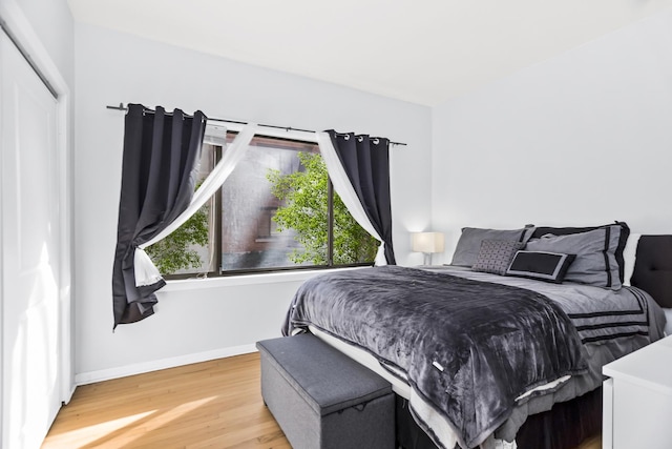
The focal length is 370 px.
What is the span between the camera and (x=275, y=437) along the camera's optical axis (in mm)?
2008

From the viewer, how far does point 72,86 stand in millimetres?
2662

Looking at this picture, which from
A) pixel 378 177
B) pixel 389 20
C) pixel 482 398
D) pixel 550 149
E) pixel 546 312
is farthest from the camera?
pixel 378 177

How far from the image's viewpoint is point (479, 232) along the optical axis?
348 cm

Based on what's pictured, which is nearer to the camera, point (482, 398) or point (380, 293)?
point (482, 398)

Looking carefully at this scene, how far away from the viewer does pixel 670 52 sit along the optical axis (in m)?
2.58

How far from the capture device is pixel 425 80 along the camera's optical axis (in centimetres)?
381

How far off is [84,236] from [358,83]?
2.89 meters

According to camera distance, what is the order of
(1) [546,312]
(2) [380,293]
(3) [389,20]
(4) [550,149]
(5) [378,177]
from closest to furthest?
(1) [546,312] → (2) [380,293] → (3) [389,20] → (4) [550,149] → (5) [378,177]

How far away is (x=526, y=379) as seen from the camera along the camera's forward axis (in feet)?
5.15

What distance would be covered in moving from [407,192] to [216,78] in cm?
243

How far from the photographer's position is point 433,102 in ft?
14.7

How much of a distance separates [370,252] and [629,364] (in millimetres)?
2813

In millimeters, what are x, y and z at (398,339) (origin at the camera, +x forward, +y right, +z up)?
(1690, 289, -530)

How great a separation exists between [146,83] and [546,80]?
3495 mm

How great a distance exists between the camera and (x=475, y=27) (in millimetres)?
2795

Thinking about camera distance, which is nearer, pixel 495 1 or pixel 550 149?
pixel 495 1

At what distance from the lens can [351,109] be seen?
13.1 ft

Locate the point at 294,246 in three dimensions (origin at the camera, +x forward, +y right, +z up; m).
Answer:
(3.87, -0.44, -0.23)

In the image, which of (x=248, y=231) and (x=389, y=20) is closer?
(x=389, y=20)

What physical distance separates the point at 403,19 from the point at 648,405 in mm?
2660

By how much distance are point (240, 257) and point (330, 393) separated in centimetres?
214

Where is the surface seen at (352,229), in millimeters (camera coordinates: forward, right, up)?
(4180, 186, -60)
